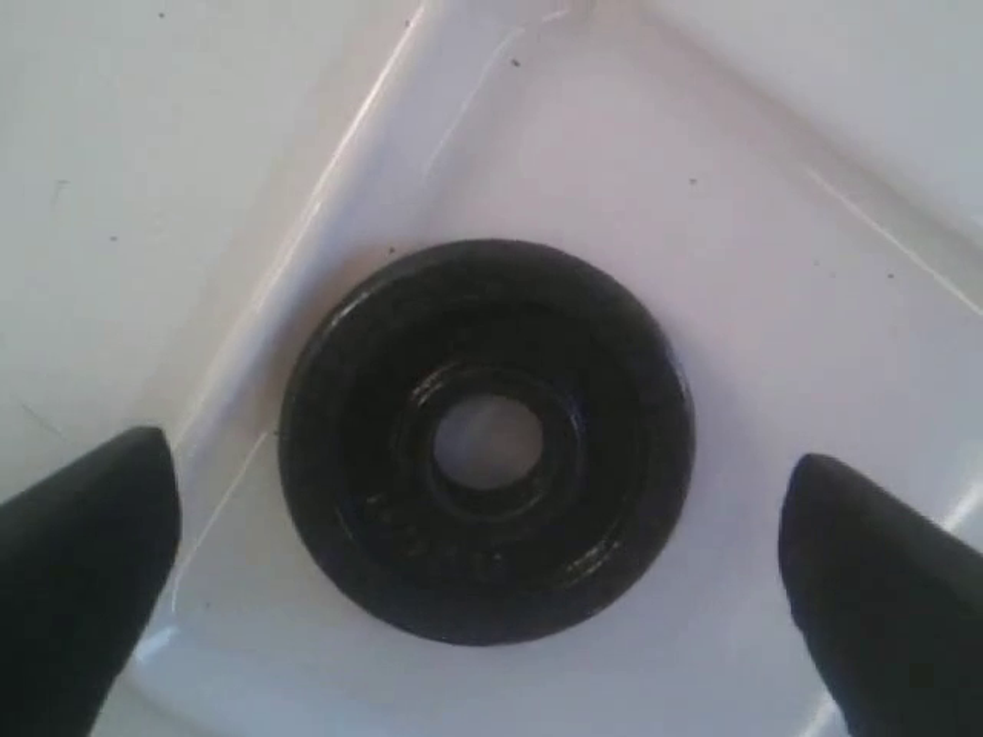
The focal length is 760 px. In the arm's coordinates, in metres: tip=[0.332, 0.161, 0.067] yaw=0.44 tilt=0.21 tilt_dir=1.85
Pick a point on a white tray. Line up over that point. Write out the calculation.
White tray: pixel (572, 126)
Going straight down, the gripper lands at: (476, 443)
Offset right in the picture ≈ 0.019 m
Offset up in the picture ≈ 0.069 m
Picture right, in the arm's axes = (cos(yaw), sin(yaw)) = (cos(0.44), sin(0.44)) = (0.905, 0.426)
Picture up, in the arm's axes = (-sin(yaw), cos(yaw)) = (-0.426, 0.905)
Move = offset right × picture right + offset up × picture up = 0.019 × (0.905, 0.426) + 0.069 × (-0.426, 0.905) = (-0.012, 0.071) m
Target = tip + move = (0.332, 0.161) + (-0.012, 0.071) = (0.320, 0.232) m
Length of the move = √((-0.012)² + 0.071²) = 0.072 m
Lined up already (within 0.02 m)? 0.072 ≥ 0.02, so no
